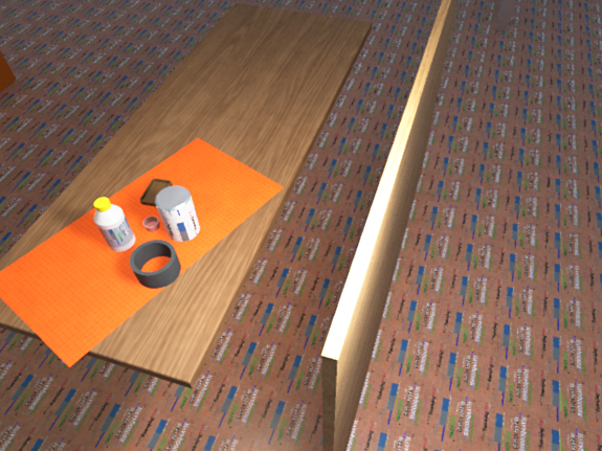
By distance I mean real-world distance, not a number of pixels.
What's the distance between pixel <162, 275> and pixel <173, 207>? About 14.1 cm.
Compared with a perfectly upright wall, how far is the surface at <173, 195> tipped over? About 90 degrees.
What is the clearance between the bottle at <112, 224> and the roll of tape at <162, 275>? About 5.3 cm.
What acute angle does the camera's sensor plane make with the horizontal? About 41 degrees.
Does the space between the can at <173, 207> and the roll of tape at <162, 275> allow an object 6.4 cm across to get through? No.
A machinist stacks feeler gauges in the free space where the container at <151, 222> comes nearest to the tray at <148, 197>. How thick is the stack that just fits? About 4.5 cm.
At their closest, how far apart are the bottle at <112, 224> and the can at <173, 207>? About 7.2 cm.
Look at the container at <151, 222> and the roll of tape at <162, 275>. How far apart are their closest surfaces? About 6.6 cm.
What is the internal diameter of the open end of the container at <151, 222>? About 3.1 cm.
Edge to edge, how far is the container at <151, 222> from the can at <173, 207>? About 2.0 cm.
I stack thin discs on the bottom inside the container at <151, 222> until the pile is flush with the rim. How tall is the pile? About 1.4 cm.
